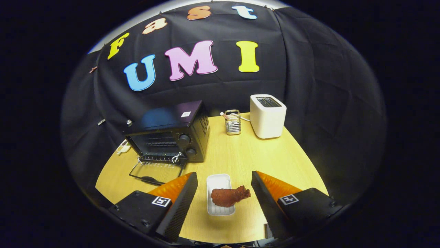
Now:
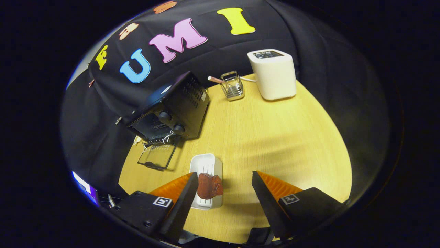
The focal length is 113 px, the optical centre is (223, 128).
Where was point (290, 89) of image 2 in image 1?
[278, 131]
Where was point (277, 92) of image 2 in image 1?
[269, 133]
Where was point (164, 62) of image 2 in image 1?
[170, 79]
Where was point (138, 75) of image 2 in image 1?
[139, 83]
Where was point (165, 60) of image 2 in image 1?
[171, 78]
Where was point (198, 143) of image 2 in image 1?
[203, 167]
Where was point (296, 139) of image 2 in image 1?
[282, 166]
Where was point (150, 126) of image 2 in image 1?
[146, 141]
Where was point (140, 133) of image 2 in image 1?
[136, 145]
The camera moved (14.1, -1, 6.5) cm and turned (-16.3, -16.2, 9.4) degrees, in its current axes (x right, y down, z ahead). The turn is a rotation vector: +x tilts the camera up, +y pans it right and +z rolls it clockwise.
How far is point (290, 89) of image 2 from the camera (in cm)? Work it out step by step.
Same point in image 1: (278, 131)
Lens distortion: too large to triangulate
Depth ≈ 28.3 cm
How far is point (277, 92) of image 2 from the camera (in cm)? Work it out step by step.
Same point in image 1: (269, 133)
Lens distortion: too large to triangulate
Depth ≈ 30.0 cm
